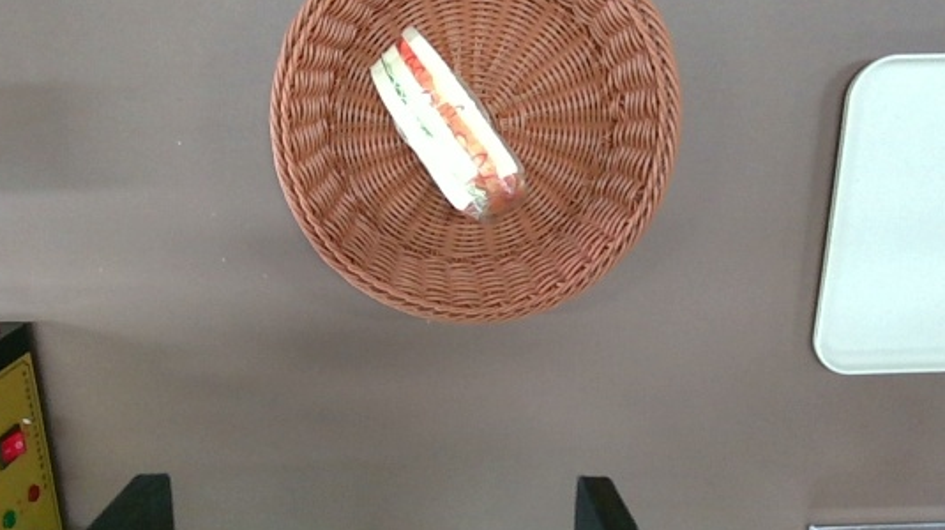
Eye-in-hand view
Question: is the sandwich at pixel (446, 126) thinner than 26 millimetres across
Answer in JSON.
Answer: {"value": false}

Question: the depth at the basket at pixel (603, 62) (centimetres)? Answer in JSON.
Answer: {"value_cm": 51.7}

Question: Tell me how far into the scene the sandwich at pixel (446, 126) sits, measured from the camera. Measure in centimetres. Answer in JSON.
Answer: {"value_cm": 44.8}

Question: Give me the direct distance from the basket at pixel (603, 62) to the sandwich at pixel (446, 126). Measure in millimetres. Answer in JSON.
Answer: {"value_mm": 152}

